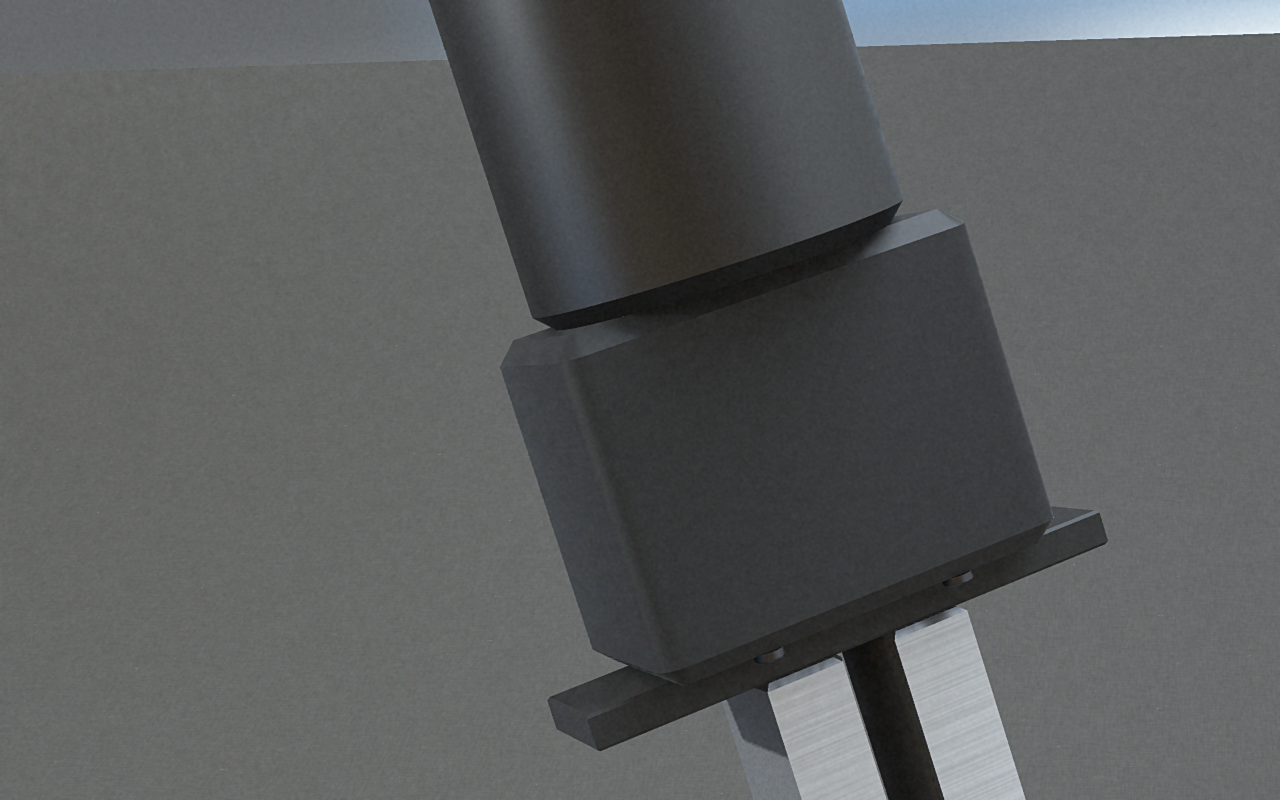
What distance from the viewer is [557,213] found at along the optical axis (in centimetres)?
32.4

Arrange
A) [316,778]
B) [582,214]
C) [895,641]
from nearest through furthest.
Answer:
1. [582,214]
2. [895,641]
3. [316,778]

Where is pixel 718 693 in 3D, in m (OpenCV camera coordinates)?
(0.012, 0.046, 0.336)

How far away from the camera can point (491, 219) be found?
12.558 ft

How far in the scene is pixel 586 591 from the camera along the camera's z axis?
350mm

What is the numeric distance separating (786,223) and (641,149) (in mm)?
24

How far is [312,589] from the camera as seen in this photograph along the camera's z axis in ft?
8.575

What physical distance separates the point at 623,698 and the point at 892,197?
88mm

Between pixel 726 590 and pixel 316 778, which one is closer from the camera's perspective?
pixel 726 590

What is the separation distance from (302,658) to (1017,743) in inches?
32.14

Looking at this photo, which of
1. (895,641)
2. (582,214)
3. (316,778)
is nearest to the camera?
(582,214)

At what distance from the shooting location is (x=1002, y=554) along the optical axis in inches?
13.59

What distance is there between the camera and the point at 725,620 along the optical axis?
1.073 ft

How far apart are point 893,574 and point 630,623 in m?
0.042

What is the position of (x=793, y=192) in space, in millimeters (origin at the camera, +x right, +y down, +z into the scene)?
(23, -31, 319)

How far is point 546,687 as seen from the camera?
2356 mm

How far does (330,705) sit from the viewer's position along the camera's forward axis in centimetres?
236.3

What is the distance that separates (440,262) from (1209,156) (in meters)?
1.350

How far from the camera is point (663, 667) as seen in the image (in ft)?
1.069

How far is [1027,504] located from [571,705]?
79 mm

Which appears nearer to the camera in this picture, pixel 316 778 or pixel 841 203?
pixel 841 203

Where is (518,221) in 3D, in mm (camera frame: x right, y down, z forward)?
(-19, -27, 333)
